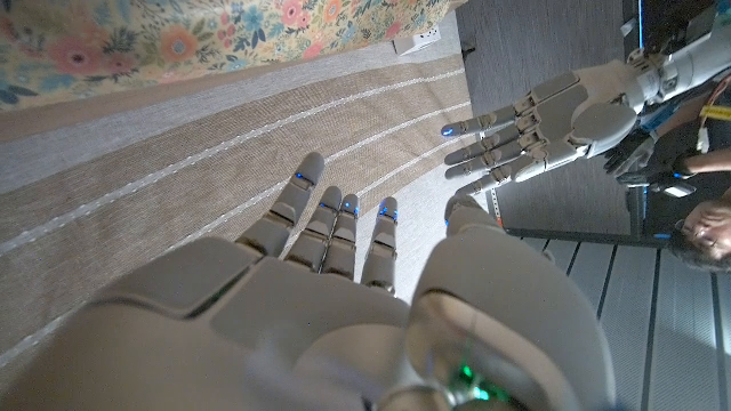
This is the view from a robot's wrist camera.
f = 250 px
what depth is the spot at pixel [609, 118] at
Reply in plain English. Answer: The z-distance from the camera to the spot at pixel [609, 118] is 27 cm.
